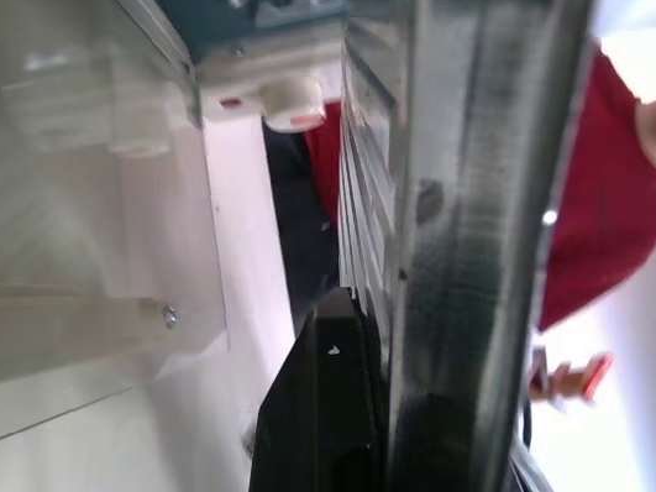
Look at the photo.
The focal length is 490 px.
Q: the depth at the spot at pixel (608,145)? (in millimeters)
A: about 868 millimetres
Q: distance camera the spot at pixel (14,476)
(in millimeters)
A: about 136 millimetres
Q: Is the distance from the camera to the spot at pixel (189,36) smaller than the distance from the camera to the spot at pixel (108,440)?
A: no
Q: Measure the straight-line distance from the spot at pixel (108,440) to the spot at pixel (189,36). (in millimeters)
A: about 198 millimetres
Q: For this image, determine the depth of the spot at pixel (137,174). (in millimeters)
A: about 257 millimetres
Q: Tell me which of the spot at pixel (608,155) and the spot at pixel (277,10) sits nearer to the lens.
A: the spot at pixel (277,10)
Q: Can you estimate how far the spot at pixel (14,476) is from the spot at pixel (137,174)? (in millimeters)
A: about 161 millimetres
